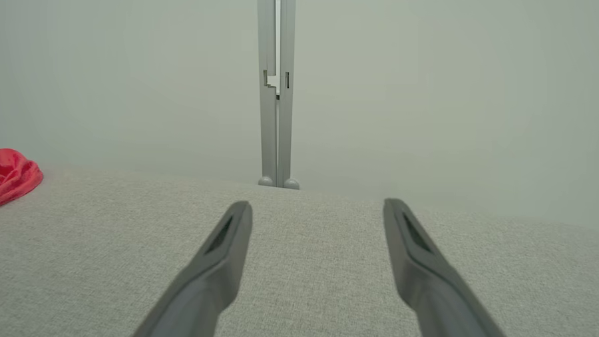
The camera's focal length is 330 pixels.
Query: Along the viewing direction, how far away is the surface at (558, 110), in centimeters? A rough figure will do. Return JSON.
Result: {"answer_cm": 68}
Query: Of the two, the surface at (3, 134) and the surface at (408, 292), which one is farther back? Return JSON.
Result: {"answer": "surface at (3, 134)"}
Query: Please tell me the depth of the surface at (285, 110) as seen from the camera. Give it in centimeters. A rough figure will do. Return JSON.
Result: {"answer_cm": 79}
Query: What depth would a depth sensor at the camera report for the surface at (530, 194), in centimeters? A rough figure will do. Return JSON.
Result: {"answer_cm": 76}
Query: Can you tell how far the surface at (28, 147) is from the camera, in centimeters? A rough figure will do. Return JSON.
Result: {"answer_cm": 96}
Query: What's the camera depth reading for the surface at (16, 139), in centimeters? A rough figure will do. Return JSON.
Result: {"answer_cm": 96}
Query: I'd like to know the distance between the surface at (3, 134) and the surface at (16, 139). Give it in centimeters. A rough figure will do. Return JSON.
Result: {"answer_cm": 4}
